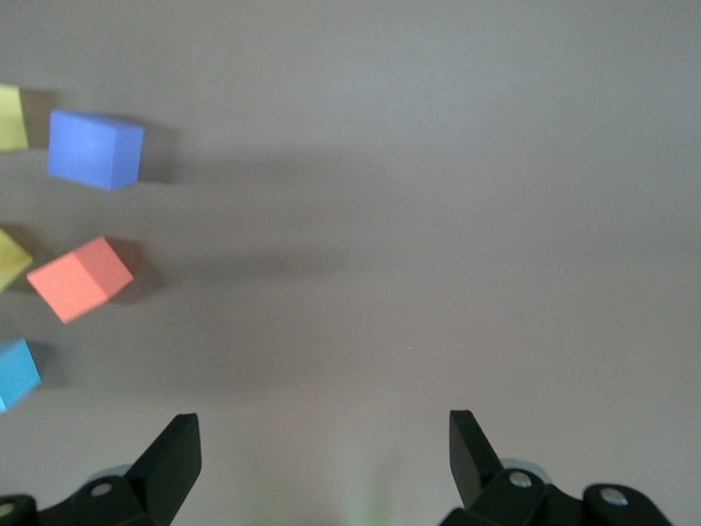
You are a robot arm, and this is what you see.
To face the light blue cube at <93, 147> head-on, the hand should translate 23.4 cm to the left and 14.3 cm up.
On the wrist cam picture, the orange block at <77, 282> is away from where the fingers aim, vertically, by 1.0 cm up.
The orange block at <77, 282> lies to the gripper's left.
The axial distance from the jaws to the light blue cube at <93, 147> is 25.7 cm.
Counting only the direction the gripper points, the orange block at <77, 282> is ahead of the jaw tips by 28.1 cm.
